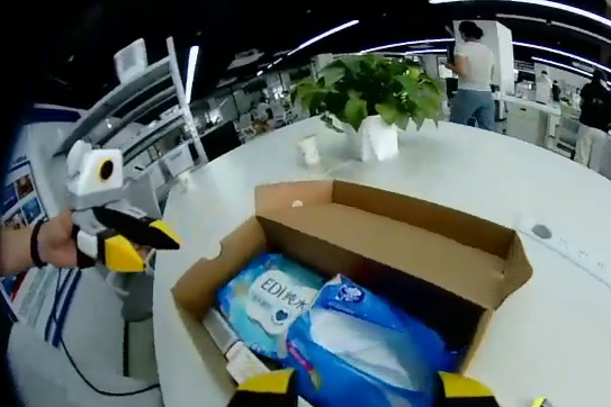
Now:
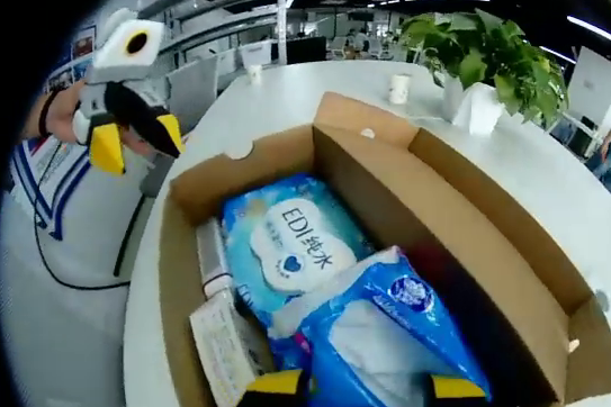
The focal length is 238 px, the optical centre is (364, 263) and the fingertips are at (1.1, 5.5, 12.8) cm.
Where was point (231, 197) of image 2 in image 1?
[219, 288]
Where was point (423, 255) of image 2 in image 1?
[361, 270]
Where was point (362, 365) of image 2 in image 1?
[345, 351]
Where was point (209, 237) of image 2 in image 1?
[215, 322]
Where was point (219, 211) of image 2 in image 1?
[215, 301]
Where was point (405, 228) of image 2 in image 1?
[346, 261]
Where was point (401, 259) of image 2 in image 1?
[342, 279]
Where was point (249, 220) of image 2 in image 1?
[239, 300]
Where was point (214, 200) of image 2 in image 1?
[208, 295]
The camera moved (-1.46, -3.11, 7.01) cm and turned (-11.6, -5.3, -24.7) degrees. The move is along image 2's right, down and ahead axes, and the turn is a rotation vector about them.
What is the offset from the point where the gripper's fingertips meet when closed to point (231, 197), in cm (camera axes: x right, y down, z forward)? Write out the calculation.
Same point in image 1: (219, 288)
Lens distortion: too large to triangulate
Estimated depth ≈ 20.5 cm
Right of the camera ≈ -13.4 cm
Down from the camera ≈ -6.7 cm
Offset = (right, down, depth) − fingertips = (-13.4, -6.7, 20.5) − (1.1, 5.5, 12.8) = (-14.5, -12.2, 7.7) cm
Between the fingers? no
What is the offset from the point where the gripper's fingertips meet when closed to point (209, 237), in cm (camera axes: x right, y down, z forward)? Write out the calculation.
Same point in image 1: (215, 322)
Lens distortion: too large to triangulate
Estimated depth ≈ 19.0 cm
Right of the camera ≈ -14.7 cm
Down from the camera ≈ -2.5 cm
Offset = (right, down, depth) − fingertips = (-14.7, -2.5, 19.0) − (1.1, 5.5, 12.8) = (-15.8, -8.0, 6.2) cm
Between the fingers? no
